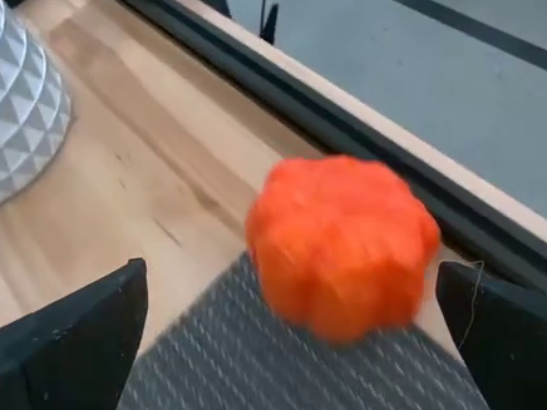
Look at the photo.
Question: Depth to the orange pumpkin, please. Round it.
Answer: 6 inches.

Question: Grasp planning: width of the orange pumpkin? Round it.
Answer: 3 inches.

